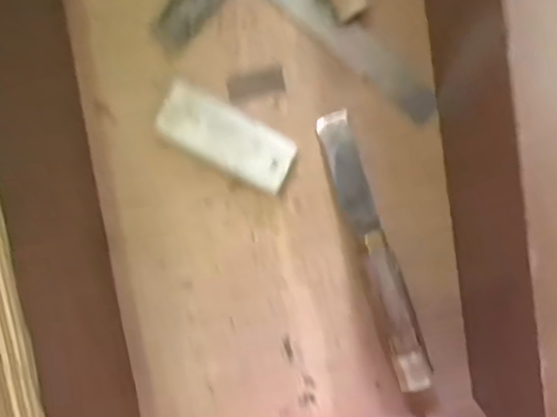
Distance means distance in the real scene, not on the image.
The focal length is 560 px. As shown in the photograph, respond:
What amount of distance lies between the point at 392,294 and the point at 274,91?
172 millimetres

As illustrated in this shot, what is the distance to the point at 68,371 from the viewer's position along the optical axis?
330 millimetres

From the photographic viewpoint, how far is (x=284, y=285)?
1.448 ft

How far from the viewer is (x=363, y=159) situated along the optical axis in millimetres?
427

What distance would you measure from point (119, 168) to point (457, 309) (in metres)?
0.280

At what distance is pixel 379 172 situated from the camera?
1.410 feet

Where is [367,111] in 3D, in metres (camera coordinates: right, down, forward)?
(0.067, -0.073, 0.425)

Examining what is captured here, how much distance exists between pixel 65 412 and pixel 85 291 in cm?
8.1

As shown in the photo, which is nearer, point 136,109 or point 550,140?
point 550,140

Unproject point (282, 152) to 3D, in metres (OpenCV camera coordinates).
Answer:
(0.003, -0.041, 0.416)

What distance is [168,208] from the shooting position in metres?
0.424

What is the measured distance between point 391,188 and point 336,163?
0.048 m

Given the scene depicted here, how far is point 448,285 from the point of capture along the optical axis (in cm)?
44.0

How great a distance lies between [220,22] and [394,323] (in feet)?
0.833

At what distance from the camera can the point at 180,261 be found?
0.431 meters

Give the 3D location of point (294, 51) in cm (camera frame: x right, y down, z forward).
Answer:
(1.2, -11.6, 41.8)

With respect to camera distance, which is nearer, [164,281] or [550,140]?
[550,140]

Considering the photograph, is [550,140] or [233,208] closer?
[550,140]

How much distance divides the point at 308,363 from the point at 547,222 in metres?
0.232

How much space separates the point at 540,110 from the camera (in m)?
0.275

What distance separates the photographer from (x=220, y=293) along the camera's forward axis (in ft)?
1.442
